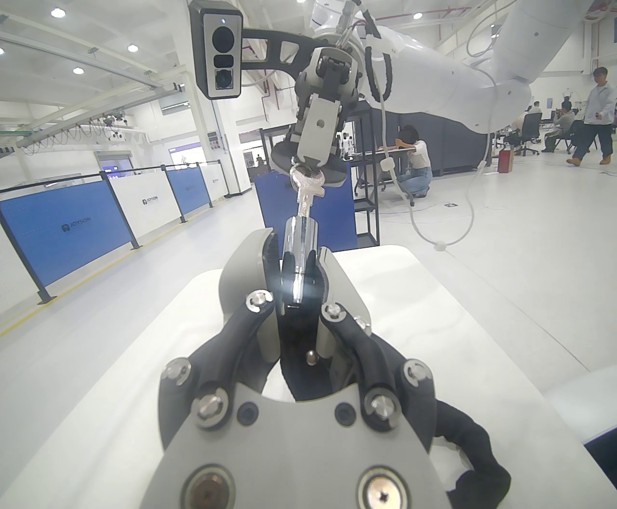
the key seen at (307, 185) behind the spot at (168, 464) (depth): 11 cm.
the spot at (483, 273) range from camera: 143 cm.
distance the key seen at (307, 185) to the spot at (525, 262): 195 cm.
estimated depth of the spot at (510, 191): 277 cm.
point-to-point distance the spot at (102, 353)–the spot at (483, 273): 244 cm.
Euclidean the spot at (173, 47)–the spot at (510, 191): 608 cm.
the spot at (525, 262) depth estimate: 143 cm.
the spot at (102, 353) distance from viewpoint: 135 cm.
